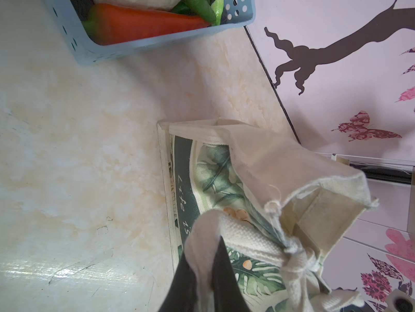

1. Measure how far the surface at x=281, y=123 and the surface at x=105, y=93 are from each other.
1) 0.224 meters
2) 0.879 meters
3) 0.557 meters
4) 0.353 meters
3)
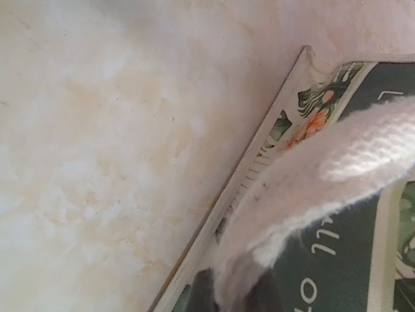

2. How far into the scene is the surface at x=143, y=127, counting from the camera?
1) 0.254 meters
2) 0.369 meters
1)
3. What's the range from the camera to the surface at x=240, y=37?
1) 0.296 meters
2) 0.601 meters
1)
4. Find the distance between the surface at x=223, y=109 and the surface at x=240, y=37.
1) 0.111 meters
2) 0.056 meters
2)
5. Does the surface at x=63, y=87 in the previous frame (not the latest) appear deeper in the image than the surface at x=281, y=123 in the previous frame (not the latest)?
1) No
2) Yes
1)
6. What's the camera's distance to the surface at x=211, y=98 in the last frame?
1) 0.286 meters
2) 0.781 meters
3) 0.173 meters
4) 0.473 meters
1)
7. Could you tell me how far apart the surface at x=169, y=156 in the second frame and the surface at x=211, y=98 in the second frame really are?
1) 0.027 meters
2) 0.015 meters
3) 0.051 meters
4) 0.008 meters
3)
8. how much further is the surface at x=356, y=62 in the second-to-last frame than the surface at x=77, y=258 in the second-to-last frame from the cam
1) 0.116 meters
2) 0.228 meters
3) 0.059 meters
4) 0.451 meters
2)
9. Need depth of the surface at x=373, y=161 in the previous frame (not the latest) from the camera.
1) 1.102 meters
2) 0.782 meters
2)
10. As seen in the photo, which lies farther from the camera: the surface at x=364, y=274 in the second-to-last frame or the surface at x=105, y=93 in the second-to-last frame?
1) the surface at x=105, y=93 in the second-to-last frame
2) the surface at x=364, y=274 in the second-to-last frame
2)
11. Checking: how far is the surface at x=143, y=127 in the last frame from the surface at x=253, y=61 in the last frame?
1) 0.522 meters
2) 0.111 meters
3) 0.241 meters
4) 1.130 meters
2)
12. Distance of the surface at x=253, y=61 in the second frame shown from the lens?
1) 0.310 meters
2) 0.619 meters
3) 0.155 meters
1)
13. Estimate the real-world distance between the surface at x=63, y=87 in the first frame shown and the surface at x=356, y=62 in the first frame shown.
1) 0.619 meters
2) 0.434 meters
1)
